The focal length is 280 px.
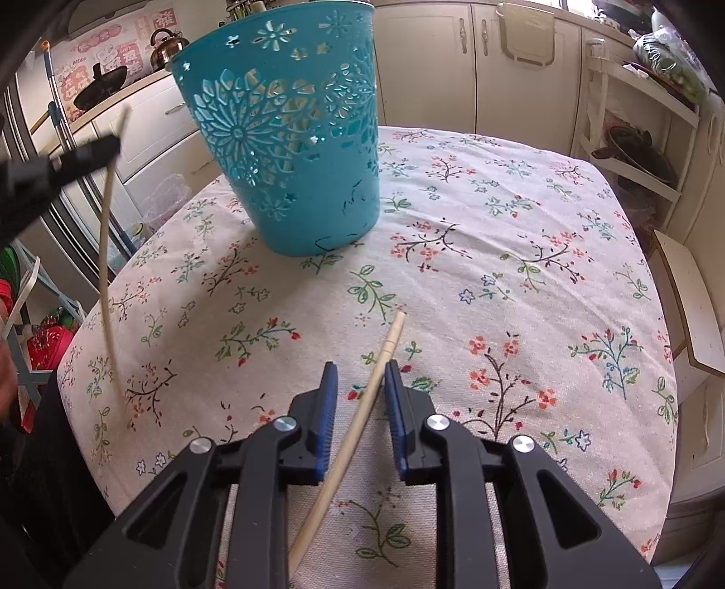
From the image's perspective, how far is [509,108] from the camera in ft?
2.246

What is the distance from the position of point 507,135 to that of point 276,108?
101.6 cm

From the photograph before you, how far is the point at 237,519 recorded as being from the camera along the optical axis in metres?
0.041

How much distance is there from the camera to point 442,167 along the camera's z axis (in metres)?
0.248

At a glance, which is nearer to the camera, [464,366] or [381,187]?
[464,366]

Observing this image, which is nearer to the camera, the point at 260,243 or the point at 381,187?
the point at 260,243

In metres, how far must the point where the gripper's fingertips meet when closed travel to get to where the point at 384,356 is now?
0.015

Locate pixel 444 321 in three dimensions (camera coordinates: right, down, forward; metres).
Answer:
(0.043, 0.009, 0.143)

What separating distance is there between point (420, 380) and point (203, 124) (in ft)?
0.591

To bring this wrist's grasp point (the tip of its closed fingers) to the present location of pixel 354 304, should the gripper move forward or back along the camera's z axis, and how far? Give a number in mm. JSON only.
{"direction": "forward", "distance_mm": 30}

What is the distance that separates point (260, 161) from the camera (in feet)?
0.422

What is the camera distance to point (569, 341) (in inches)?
4.68

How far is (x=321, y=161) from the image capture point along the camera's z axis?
5.40 inches

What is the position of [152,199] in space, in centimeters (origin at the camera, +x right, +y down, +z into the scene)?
(-75.5, -37.6, 73.9)

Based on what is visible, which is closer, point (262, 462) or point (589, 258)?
point (262, 462)

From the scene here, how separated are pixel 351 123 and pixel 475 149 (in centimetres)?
21.0

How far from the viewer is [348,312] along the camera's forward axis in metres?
0.156

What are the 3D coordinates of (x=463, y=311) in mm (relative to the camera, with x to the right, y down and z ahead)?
(55, 4, 145)

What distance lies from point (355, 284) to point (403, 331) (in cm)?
4.4

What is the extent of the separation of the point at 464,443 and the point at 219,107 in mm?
172

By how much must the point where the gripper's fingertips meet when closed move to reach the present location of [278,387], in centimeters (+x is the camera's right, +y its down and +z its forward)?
(-4.4, 0.6, 0.3)

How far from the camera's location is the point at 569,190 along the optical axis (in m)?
0.204

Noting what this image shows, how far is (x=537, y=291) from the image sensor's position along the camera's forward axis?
143 millimetres

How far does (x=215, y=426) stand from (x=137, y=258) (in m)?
0.245

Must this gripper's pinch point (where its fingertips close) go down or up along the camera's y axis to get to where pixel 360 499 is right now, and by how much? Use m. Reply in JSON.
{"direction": "down", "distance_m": 0.043}

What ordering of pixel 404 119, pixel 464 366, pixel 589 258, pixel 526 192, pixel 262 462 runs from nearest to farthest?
1. pixel 262 462
2. pixel 464 366
3. pixel 589 258
4. pixel 526 192
5. pixel 404 119

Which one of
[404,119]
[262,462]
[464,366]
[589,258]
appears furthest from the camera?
[404,119]
